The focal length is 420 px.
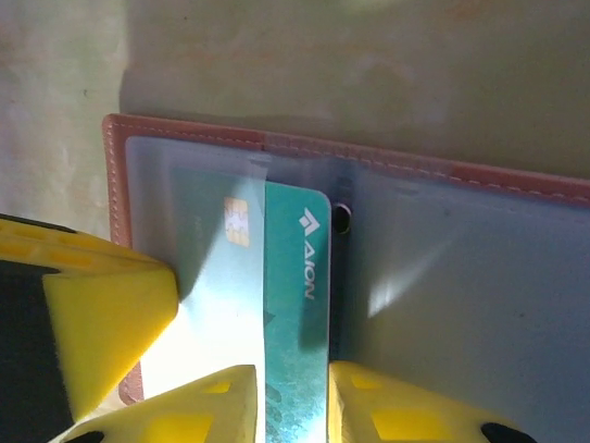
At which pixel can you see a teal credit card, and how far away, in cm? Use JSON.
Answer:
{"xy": [297, 315], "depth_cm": 9.5}

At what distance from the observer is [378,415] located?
70mm

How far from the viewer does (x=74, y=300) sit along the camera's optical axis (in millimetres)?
89

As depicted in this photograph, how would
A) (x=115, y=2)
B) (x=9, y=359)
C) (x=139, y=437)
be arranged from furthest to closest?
(x=115, y=2), (x=9, y=359), (x=139, y=437)

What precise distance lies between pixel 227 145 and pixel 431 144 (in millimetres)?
49

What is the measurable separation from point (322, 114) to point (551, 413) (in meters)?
0.07

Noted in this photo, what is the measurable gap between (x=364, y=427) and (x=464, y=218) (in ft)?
0.13

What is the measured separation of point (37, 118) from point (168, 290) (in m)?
0.09

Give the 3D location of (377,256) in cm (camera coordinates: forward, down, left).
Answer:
(8.9, 0.7, -1.7)

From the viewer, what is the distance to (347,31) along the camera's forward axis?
3.21 inches

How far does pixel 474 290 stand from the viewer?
0.08 meters

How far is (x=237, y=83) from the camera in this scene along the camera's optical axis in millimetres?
99

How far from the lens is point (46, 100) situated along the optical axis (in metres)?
0.15

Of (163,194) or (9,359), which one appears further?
(163,194)

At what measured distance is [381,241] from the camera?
0.286 ft

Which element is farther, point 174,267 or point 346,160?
point 174,267

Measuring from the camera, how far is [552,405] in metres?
0.08

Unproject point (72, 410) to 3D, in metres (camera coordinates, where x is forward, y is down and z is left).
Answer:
(0.092, 0.042, 0.049)
